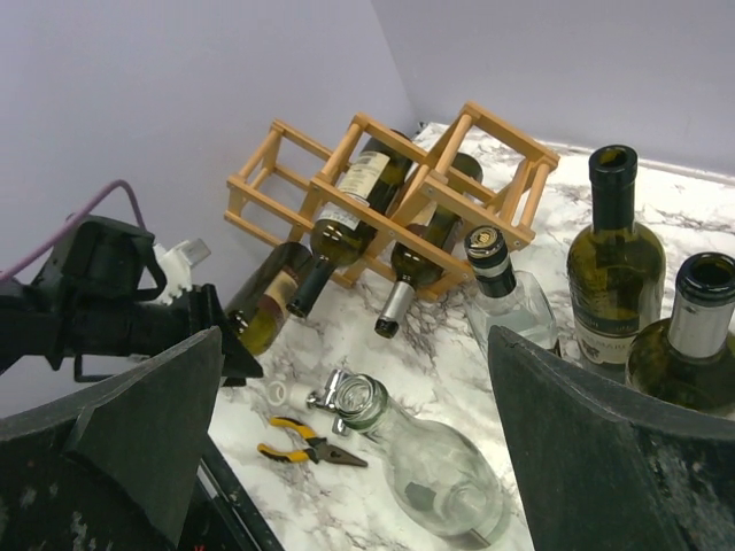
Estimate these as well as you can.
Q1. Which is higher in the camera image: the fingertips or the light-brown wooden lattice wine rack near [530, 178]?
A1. In the camera image, the light-brown wooden lattice wine rack near [530, 178] appears higher than the fingertips.

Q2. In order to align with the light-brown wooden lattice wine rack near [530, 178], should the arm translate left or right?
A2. Right, as far as I can tell.

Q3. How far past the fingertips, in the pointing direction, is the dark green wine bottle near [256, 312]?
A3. Still 24.4 centimetres.

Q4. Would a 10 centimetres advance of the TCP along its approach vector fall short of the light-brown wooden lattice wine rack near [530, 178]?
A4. Yes

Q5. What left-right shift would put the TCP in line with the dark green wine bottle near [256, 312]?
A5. It comes to 13.3 centimetres to the left.

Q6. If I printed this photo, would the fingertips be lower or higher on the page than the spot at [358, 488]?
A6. The fingertips are higher in the photo.

